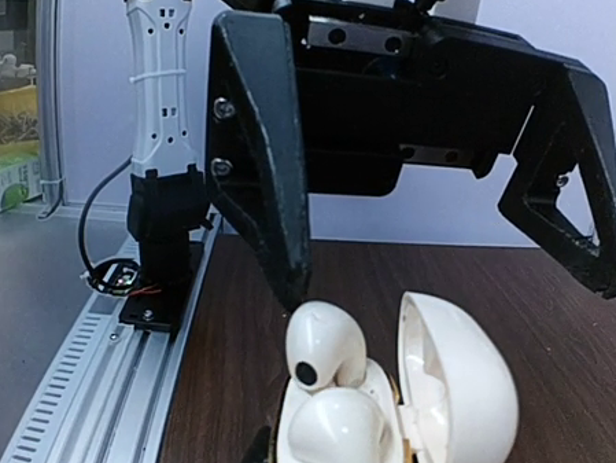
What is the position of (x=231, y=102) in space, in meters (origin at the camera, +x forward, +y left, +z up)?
(0.127, 0.022, 0.036)

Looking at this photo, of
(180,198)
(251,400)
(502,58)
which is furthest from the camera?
(180,198)

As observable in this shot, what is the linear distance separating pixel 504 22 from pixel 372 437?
2.424 feet

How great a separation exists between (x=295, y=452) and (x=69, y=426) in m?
0.362

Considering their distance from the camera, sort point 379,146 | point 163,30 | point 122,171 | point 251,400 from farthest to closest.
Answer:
1. point 122,171
2. point 163,30
3. point 251,400
4. point 379,146

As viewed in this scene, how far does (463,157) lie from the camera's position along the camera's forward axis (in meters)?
0.183

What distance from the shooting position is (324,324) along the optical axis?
0.287ft

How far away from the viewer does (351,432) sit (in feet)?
0.218

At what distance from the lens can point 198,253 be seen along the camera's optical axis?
0.636 m

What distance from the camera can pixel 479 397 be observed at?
0.202ft

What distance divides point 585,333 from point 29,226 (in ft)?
2.699

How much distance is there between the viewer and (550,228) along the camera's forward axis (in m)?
0.148

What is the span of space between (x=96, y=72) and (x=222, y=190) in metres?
0.634

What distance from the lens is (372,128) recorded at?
164 mm

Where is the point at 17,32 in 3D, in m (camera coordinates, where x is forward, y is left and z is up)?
(0.762, 0.601, 0.391)

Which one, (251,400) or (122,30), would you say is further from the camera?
(122,30)

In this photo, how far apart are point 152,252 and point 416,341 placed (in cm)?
47.6

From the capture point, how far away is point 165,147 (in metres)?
0.464

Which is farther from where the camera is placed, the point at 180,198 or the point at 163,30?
the point at 180,198

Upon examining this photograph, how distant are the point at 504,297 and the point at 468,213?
19.4 centimetres

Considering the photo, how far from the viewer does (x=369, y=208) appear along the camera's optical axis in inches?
28.75

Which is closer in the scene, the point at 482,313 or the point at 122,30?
the point at 482,313

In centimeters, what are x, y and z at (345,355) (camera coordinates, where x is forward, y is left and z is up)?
(8.6, -0.7, -2.3)
